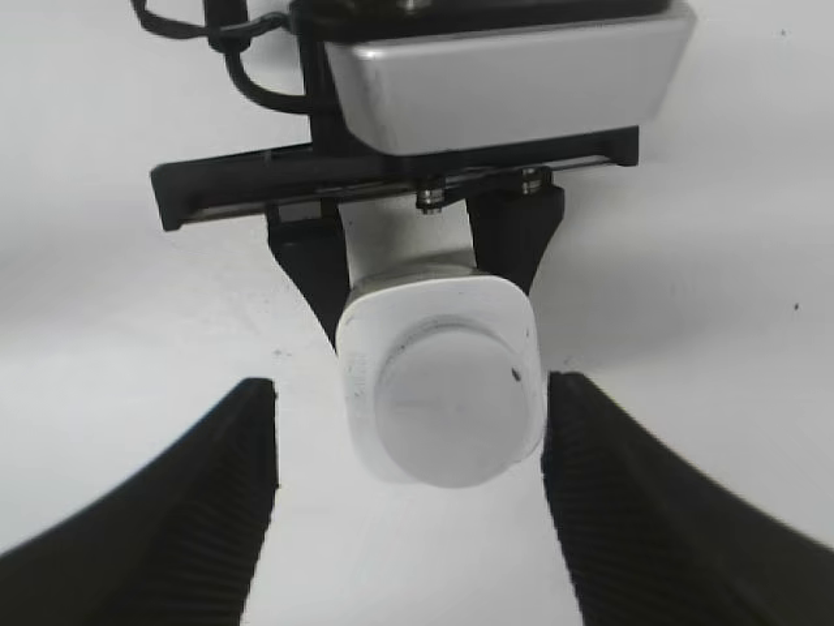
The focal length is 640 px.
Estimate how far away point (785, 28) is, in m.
0.258
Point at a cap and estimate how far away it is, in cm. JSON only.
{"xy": [447, 402], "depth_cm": 14.7}
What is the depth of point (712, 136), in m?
0.261
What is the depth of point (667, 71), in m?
0.126
